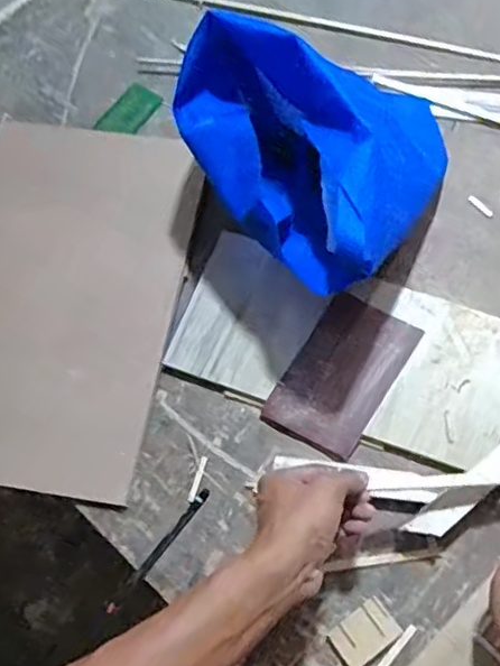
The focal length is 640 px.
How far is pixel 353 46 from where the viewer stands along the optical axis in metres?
0.768

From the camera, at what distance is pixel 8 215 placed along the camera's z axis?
733mm

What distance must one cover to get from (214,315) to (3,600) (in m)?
1.141

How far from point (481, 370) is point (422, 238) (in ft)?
0.533

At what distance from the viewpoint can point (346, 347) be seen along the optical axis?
0.644m

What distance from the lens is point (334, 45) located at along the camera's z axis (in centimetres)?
76.4

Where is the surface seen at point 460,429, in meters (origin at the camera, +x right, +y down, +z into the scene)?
(0.205, 0.095, 0.594)

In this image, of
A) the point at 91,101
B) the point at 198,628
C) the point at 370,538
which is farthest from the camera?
the point at 91,101

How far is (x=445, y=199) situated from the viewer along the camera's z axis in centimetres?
68.8

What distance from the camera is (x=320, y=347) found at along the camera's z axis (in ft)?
2.128

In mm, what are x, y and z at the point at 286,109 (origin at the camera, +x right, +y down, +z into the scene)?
(38, -206, 613)

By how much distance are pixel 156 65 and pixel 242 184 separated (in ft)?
1.078

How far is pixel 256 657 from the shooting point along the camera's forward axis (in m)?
0.565

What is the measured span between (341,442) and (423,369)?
111 mm

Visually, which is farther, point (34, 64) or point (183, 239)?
point (34, 64)

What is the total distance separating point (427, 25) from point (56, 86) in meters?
0.450

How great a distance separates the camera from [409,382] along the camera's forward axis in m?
0.621

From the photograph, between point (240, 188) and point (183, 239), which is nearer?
point (240, 188)

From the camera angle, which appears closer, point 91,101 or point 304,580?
point 304,580

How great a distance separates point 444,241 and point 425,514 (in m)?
0.295

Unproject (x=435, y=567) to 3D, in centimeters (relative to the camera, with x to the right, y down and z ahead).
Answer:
(17.4, 22.0, 56.6)

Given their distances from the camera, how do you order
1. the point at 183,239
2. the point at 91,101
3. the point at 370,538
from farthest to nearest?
1. the point at 91,101
2. the point at 183,239
3. the point at 370,538

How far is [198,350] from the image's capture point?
667 millimetres
